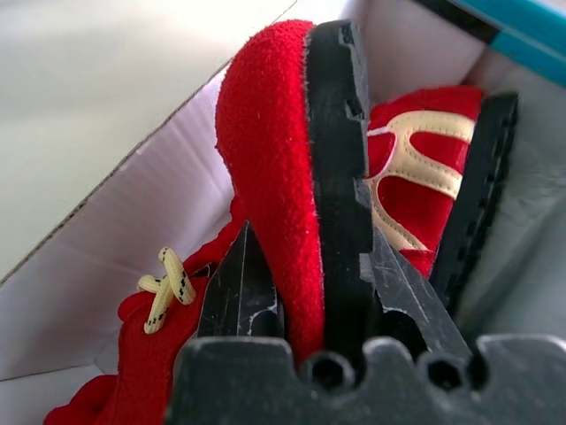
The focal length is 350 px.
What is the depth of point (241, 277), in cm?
6.8
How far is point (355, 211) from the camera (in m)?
0.062
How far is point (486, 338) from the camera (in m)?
0.059
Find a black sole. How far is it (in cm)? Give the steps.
Position in the image: (337, 74)
Edges: (314, 195), (368, 192)
Span in the image = sqrt((368 - 314)^2 + (195 - 192)^2) = 54 px
True span: about 1.0 cm
Distance from the camera = focal length * true span / span in the image = 350 * 1.0 / 54 = 6.5 cm
